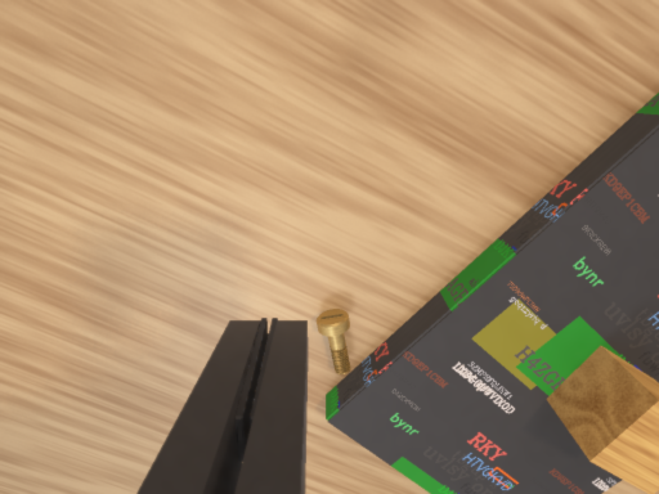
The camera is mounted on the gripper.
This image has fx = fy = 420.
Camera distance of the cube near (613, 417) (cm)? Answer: 16.5 centimeters
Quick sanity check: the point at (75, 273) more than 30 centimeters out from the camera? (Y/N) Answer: N
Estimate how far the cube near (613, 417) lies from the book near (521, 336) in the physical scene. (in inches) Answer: 1.7 inches
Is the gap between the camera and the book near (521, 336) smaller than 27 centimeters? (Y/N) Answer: Y
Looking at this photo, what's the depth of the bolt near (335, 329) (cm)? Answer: 18.6 centimeters
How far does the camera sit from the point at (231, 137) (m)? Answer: 0.171 meters
